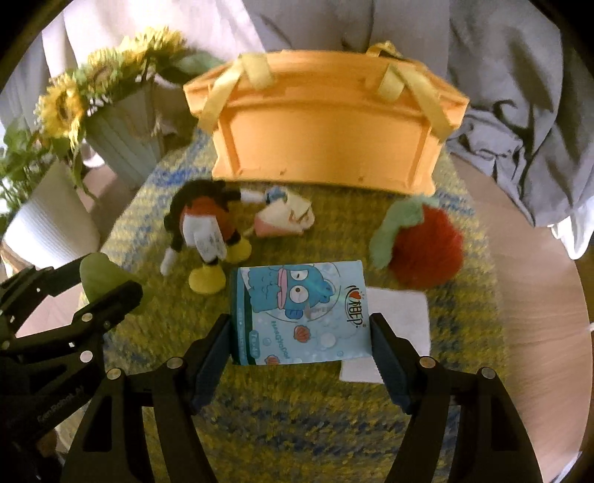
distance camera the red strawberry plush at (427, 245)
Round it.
I'd say 16 cm.
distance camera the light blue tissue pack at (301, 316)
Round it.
I'd say 11 cm.
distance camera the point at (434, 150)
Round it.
I'd say 20 cm.
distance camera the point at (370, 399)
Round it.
I'd say 14 cm.
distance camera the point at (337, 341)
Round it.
I'd say 10 cm.
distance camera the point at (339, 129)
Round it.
I'd say 21 cm.
